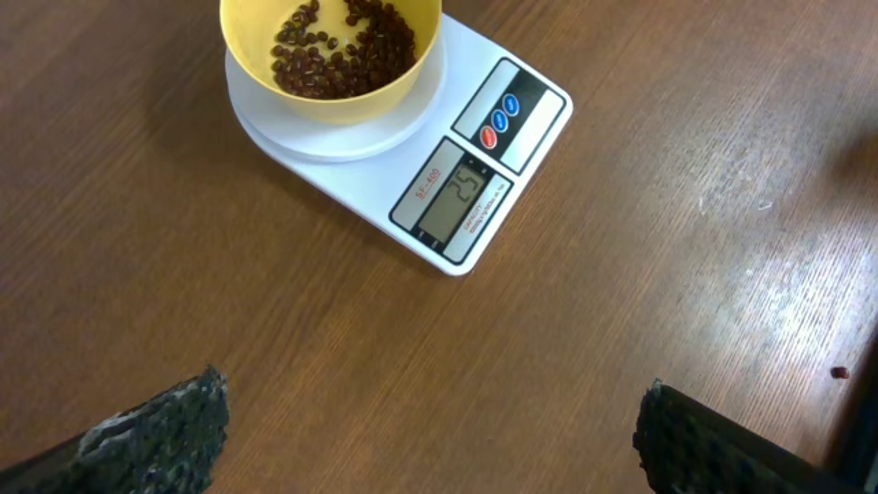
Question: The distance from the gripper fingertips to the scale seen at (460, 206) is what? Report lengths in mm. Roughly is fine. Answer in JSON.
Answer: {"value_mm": 201}

